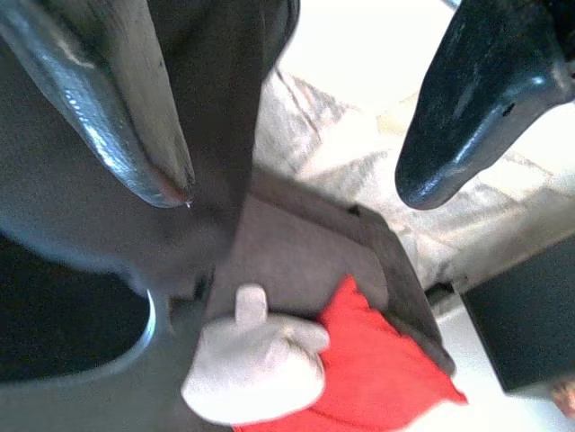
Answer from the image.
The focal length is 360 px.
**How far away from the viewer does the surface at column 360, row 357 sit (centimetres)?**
69cm

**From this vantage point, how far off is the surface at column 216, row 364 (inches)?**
24in

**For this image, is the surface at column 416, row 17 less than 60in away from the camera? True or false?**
True

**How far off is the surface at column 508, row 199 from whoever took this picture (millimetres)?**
1097mm

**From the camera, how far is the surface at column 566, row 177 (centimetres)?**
105cm

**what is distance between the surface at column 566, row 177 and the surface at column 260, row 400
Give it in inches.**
42in

